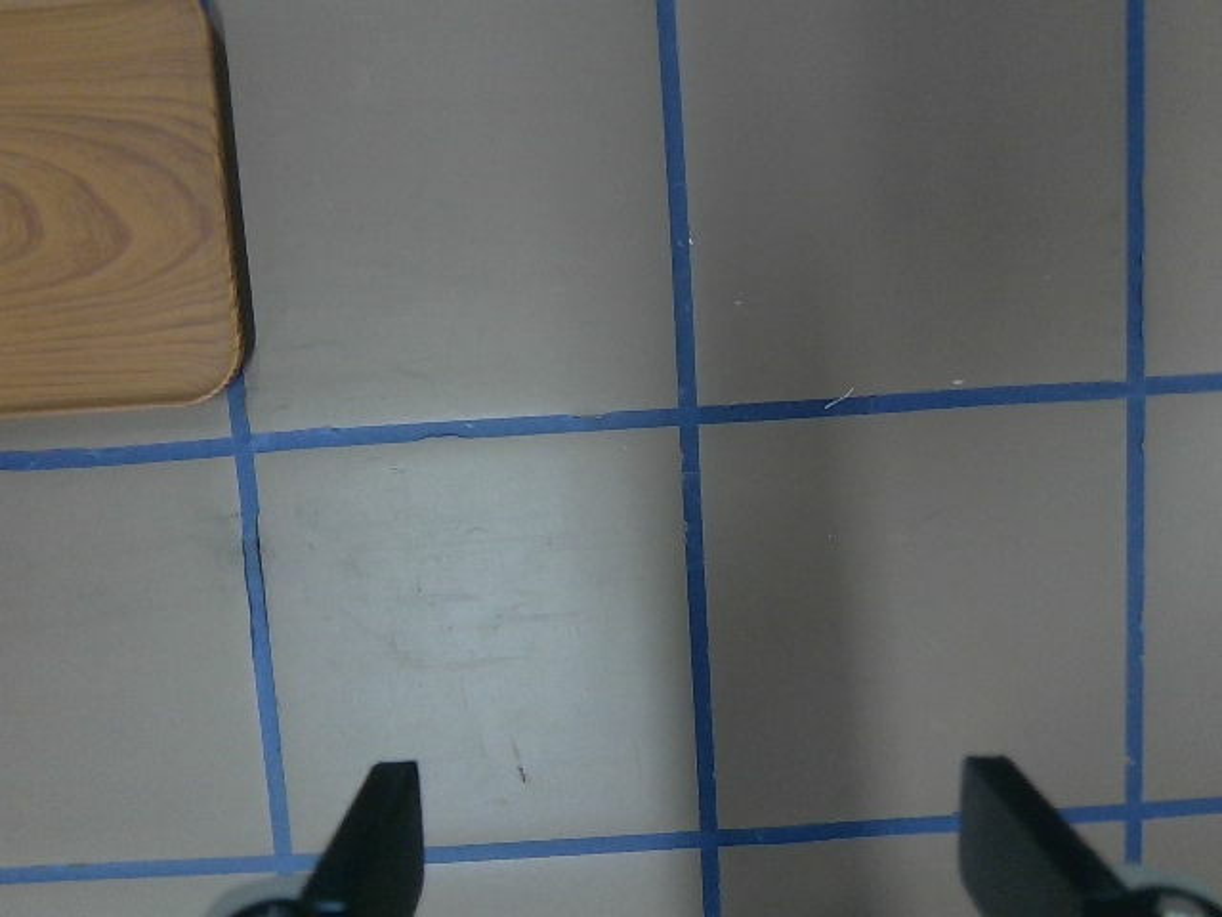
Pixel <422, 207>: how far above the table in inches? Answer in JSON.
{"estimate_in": 0.0}
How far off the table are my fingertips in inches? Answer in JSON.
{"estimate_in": 12.7}
